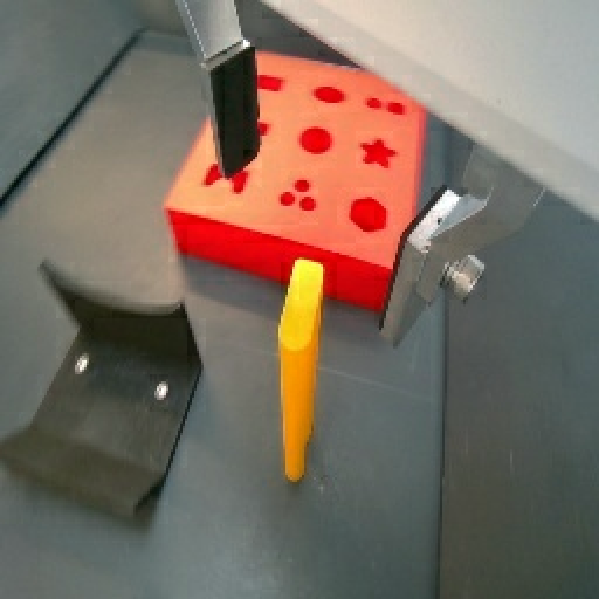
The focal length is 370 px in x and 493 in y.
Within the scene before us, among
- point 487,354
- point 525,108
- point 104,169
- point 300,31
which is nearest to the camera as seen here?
point 525,108

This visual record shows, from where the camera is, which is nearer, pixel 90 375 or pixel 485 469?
pixel 485 469

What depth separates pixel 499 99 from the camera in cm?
6.4

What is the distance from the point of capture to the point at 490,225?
0.304ft

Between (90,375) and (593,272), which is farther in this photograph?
(90,375)

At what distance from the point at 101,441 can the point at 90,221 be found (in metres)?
0.204

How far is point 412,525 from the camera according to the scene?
26.7cm

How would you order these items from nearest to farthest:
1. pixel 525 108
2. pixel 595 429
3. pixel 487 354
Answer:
pixel 525 108 → pixel 595 429 → pixel 487 354

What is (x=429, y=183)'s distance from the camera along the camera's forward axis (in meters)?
0.431

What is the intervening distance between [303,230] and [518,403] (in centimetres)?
19.5

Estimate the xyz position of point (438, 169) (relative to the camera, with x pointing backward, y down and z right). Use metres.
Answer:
(-0.442, -0.119, 0.178)

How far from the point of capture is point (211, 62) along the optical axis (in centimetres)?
14.0

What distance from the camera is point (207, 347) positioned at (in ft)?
1.095

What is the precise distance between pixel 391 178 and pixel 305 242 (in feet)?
0.355

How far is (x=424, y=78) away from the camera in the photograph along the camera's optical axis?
2.82 inches

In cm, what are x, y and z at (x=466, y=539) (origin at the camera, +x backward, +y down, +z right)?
(-24.2, 12.1, 11.7)

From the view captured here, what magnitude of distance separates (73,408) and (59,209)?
0.663 feet

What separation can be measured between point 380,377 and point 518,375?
105mm

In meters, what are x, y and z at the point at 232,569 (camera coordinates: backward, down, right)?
(-0.254, 0.143, -0.042)

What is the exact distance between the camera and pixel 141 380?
31.1 cm

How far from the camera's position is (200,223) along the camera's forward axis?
0.345 m

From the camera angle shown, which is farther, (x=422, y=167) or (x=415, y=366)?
(x=422, y=167)
